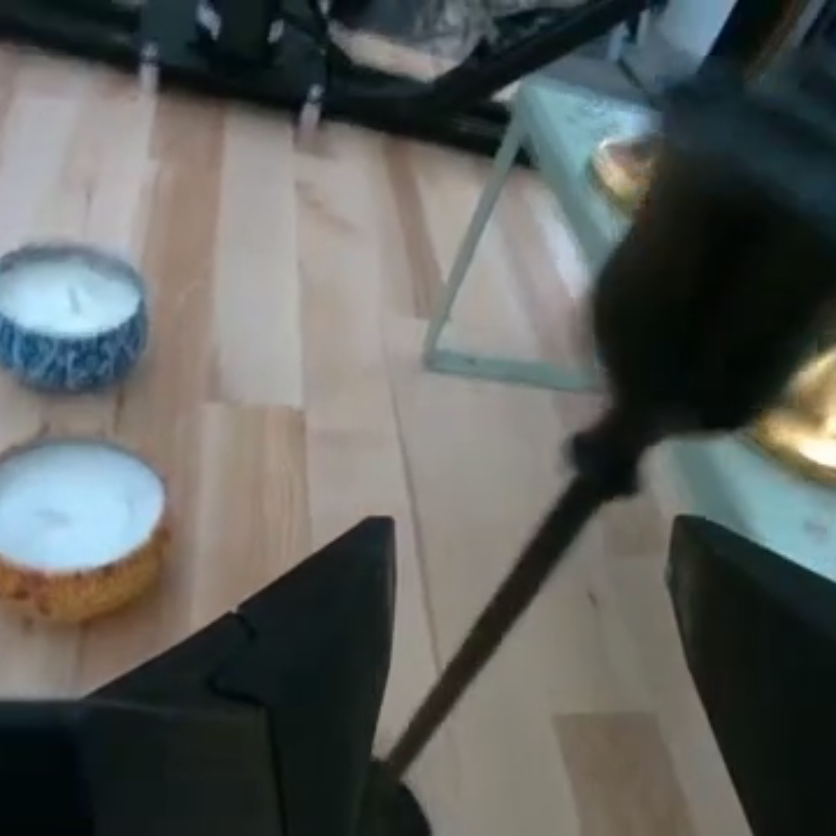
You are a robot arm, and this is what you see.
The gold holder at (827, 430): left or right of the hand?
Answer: The gold holder at (827, 430) is positioned to the gripper's right.
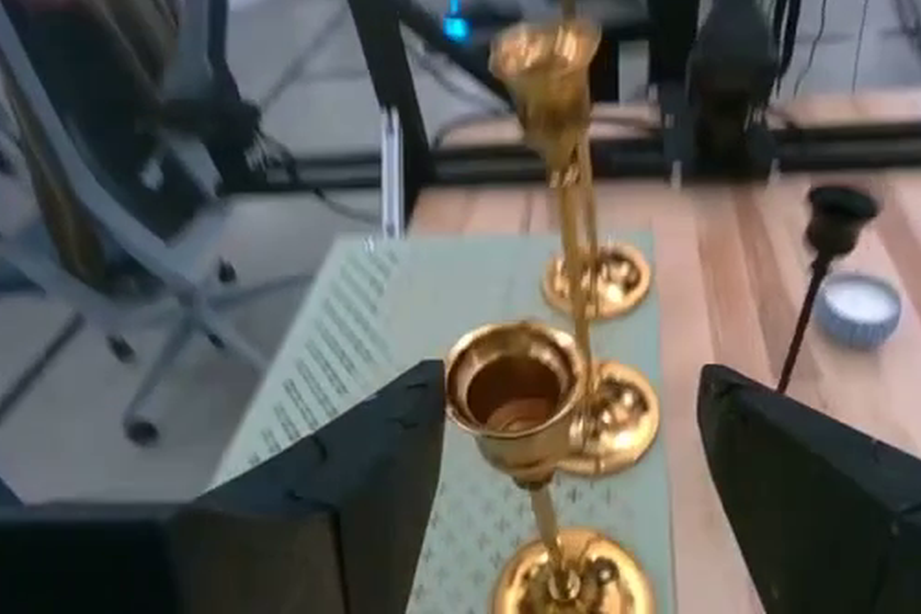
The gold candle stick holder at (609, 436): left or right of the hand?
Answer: The gold candle stick holder at (609, 436) is positioned to the gripper's right.
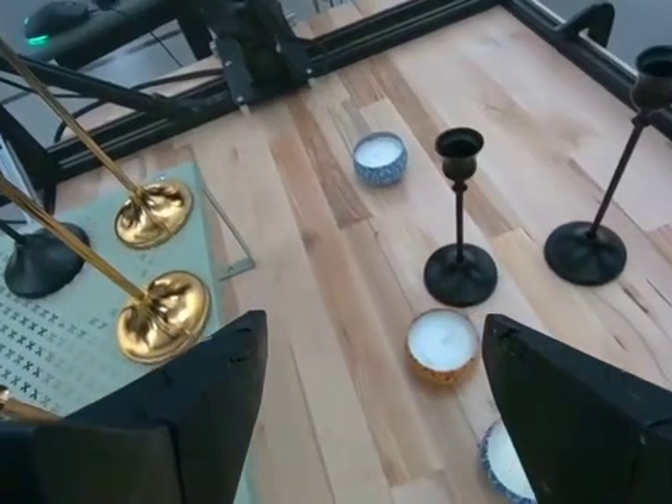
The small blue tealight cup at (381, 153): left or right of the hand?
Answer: The small blue tealight cup at (381, 153) is positioned to the gripper's right.
